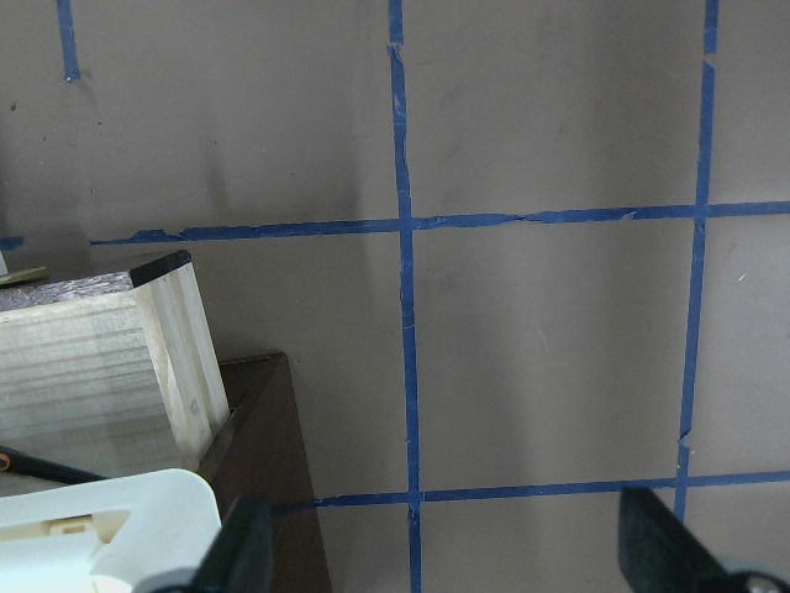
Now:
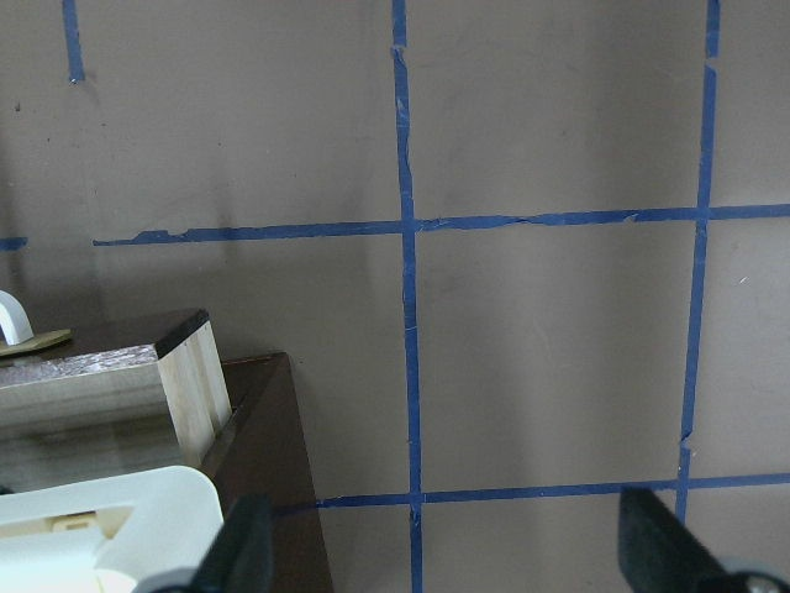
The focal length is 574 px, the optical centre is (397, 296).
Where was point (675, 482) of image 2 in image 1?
[674, 480]
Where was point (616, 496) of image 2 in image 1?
[615, 494]
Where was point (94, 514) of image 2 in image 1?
[90, 518]
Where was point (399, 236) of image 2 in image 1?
[396, 234]
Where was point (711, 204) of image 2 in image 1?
[710, 201]
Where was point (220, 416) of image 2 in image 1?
[218, 417]
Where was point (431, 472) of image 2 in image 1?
[430, 471]
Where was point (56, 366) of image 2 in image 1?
moved
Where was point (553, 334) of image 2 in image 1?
[552, 332]
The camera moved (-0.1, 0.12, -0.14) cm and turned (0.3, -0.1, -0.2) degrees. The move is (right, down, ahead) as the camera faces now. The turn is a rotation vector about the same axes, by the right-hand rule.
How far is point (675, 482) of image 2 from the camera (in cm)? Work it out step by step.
In image 1: (674, 480)
Lens distortion: small
With the camera's turn undone = (674, 480) rotated by (-0.3, 0.1, 0.2) degrees = (675, 484)
Disparity in y = 484 - 482 = 2 px, too small to triangulate
Depth by eye ~ 50.9 cm
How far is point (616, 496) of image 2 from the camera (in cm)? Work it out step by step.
In image 1: (615, 494)
Lens distortion: small
With the camera's turn undone = (615, 494) rotated by (-0.3, 0.1, 0.2) degrees = (616, 498)
Disparity in y = 498 - 496 = 2 px, too small to triangulate
Depth by eye ~ 51.1 cm
